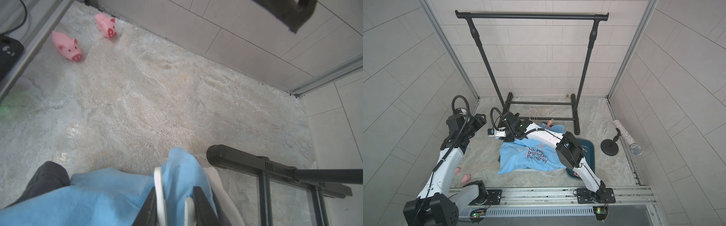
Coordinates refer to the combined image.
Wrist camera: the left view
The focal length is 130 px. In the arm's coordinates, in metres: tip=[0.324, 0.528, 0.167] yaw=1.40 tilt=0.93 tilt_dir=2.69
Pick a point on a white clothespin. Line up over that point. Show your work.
White clothespin: pixel (160, 188)
Spot straight below the gripper: (176, 192)
Offset right in the picture ~ -0.016 m
Offset up in the picture ~ 0.003 m
Picture right, in the arm's axes = (cos(yaw), sin(yaw)) = (cos(1.40), sin(1.40)) = (0.170, 0.985)
Picture up, in the arm's axes = (-sin(yaw), cos(yaw)) = (-0.985, 0.170)
Move = offset right * picture right + offset up * picture up = -0.016 * (0.170, 0.985) + 0.003 * (-0.985, 0.170) = (-0.006, -0.015) m
New position = tip + move = (0.324, 0.528) + (-0.006, -0.015) = (0.318, 0.513) m
Distance to move = sqrt((-0.006)**2 + (-0.015)**2) = 0.016 m
Lined up already (within 0.02 m)? 0.016 < 0.02, so yes
